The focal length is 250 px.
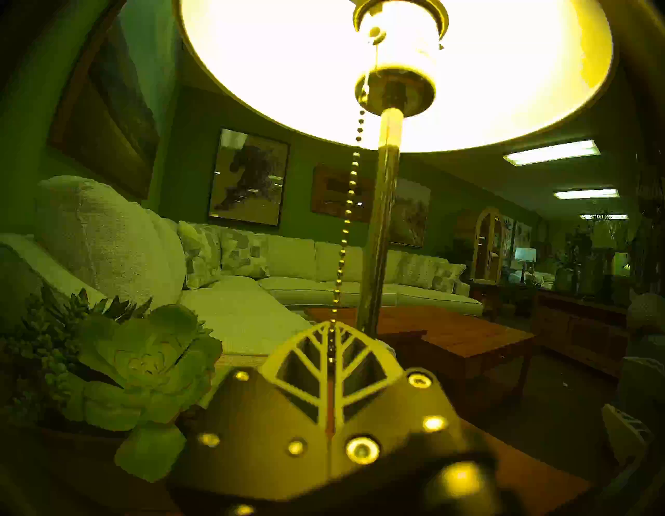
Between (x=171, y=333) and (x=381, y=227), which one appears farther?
(x=171, y=333)

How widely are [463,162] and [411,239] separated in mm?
1401

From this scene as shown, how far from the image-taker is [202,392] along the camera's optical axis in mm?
186

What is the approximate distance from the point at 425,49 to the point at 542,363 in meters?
2.98

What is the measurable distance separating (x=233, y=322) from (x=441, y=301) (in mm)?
2041

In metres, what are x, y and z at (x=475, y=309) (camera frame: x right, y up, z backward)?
(1.462, -0.540, -2.461)

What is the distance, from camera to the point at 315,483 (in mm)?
44

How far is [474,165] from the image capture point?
11.688 feet

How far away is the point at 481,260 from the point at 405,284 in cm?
162.7

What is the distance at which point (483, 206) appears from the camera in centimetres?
424.8

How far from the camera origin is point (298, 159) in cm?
273.4

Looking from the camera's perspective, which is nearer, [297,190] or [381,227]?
[381,227]

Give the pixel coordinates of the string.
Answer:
(346,224)

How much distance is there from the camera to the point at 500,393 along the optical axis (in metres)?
1.49

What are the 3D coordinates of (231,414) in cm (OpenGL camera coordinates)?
(-2.6, -4.1, -6.0)

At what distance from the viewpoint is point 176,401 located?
17.5 cm

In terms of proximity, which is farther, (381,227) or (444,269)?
(444,269)

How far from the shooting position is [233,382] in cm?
7.2
